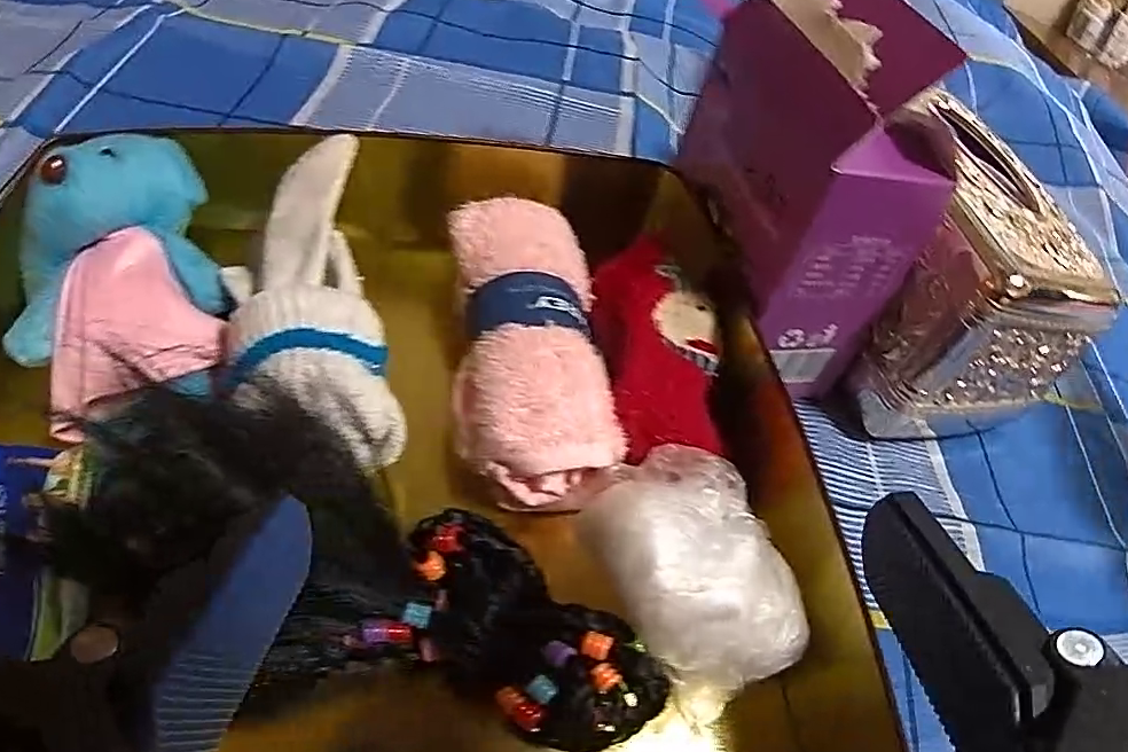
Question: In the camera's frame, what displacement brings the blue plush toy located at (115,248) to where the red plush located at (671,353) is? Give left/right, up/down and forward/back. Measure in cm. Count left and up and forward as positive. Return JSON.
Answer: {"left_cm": -18.6, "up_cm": -3.6, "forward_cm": 4.3}

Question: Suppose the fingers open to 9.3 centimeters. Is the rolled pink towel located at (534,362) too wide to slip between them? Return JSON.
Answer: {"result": false}

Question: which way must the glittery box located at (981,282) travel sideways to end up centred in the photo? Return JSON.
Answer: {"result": "left"}

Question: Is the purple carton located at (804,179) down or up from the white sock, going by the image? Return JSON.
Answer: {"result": "up"}

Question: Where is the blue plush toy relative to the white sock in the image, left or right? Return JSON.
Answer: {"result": "left"}

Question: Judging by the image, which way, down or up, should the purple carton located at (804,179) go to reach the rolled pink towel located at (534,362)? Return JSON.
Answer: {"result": "down"}

